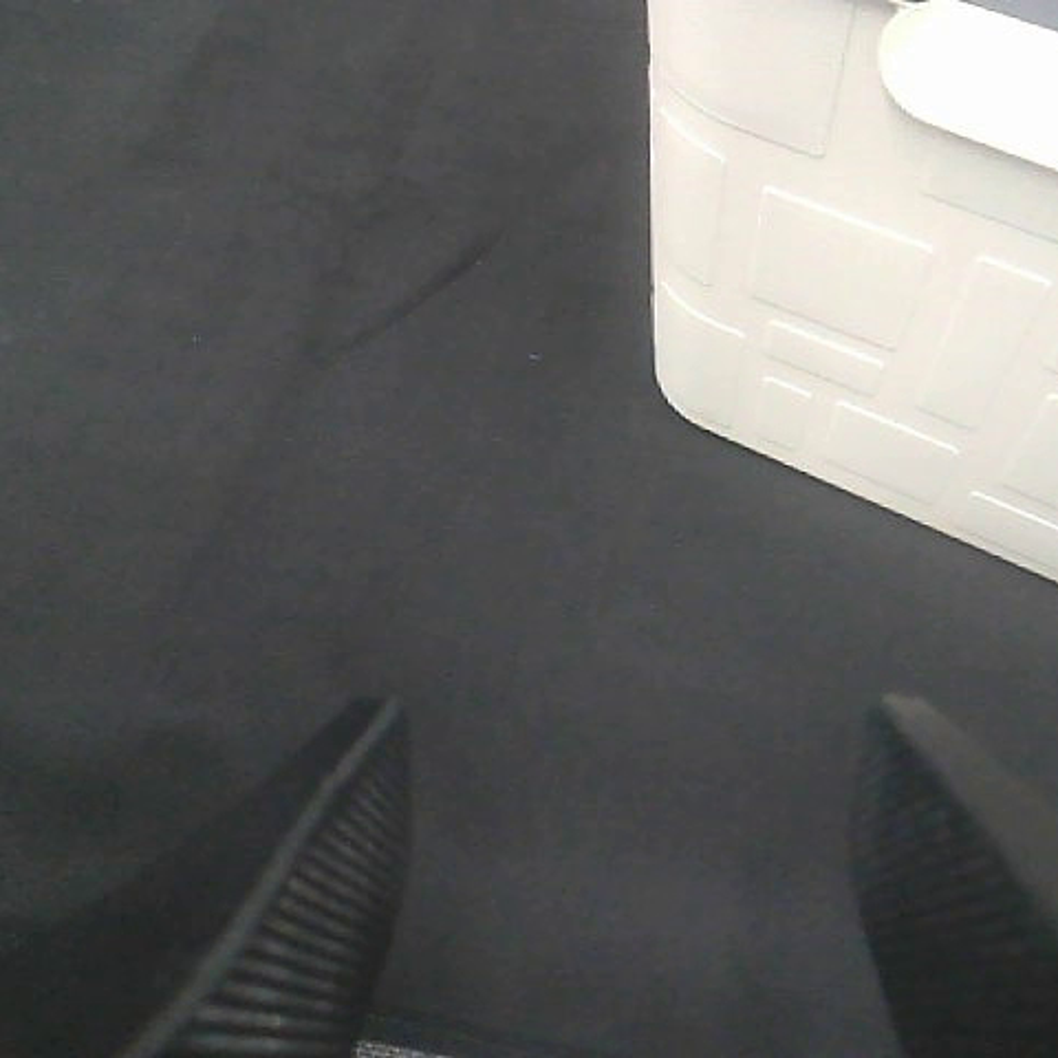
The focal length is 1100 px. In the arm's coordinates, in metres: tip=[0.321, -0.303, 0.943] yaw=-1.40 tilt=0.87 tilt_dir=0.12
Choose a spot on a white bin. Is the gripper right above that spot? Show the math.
White bin: pixel (964, 378)
Where the gripper would land: (564, 975)
Offset right in the picture ≈ 0.101 m
Offset up in the picture ≈ 0.141 m
Picture right, in the arm's axes = (cos(yaw), sin(yaw)) = (cos(-1.40), sin(-1.40)) = (0.170, -0.985)
Picture up, in the arm's axes = (-sin(yaw), cos(yaw)) = (0.985, 0.170)
Move = offset right * picture right + offset up * picture up = 0.101 * (0.170, -0.985) + 0.141 * (0.985, 0.170) = (0.156, -0.076) m
Goal = tip + move = (0.321, -0.303) + (0.156, -0.076) = (0.477, -0.379) m
Length of the move = sqrt(0.156^2 + (-0.076)^2) = 0.174 m
Lined up (within 0.02 m)? 0.174 >= 0.02, so no
